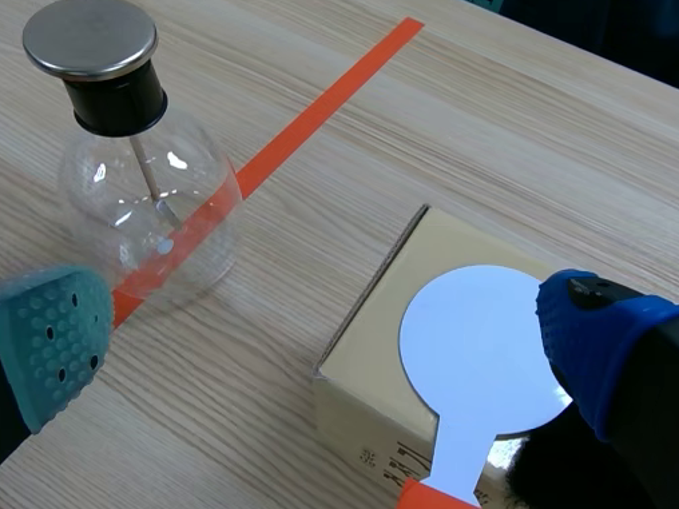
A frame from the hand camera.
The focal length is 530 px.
depth from camera for the cardboard box at (365, 401)
[A] 13.3cm
[B] 19.2cm
-> [B]
So how far away from us is the white disc paddle at (479, 346) in this picture?
[A] 38.4cm
[B] 19.8cm
-> [B]
depth of the surface at (461, 71)
[A] 45.8cm
[B] 12.6cm
[C] 24.0cm
-> [A]
Tell me the distance between the white disc paddle at (479, 346) and the cardboard box at (365, 401).
[A] 8.2cm
[B] 4.9cm
-> [B]
The surface at (143, 382) and the surface at (286, 171): which one is nearer to the camera?
[A] the surface at (286, 171)
[B] the surface at (143, 382)
-> [B]
Where along the depth axis is the surface at (364, 420), counting from the camera?
[A] 20.4cm
[B] 53.6cm
[C] 33.1cm
-> [A]
